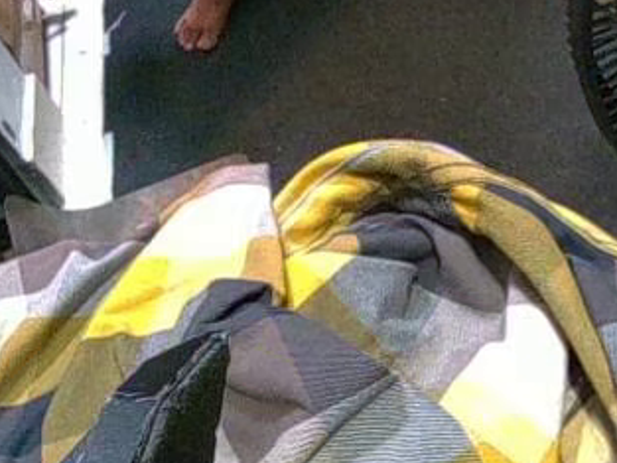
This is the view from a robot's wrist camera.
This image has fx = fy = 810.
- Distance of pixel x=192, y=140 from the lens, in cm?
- It's about 108.8 centimetres away.
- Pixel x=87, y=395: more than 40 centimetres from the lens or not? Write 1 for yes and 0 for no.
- 0
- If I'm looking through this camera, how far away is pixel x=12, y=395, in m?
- That's 0.272 metres.
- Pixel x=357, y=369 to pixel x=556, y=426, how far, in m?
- That's roughly 0.054 metres.
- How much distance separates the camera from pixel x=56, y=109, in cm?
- I'd estimate 116.4 centimetres.
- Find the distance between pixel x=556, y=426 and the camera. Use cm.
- Maybe 20.3 centimetres.
